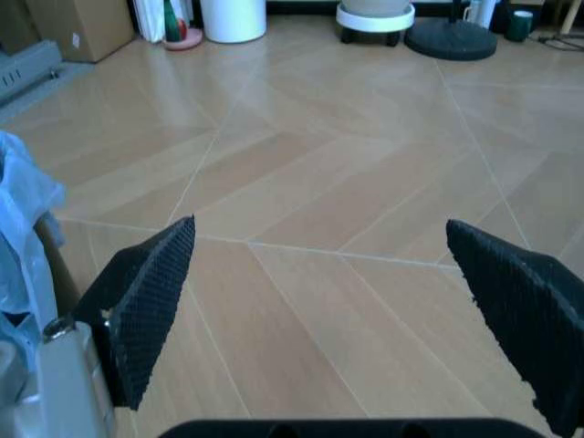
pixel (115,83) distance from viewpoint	125.0 cm.
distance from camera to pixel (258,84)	119.9 cm.
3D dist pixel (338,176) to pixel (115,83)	104.5 cm.
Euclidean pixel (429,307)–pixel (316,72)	94.8 cm.
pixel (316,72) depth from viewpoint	125.9 cm.
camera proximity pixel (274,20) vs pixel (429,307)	Pixel (429,307).
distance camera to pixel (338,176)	78.7 cm.
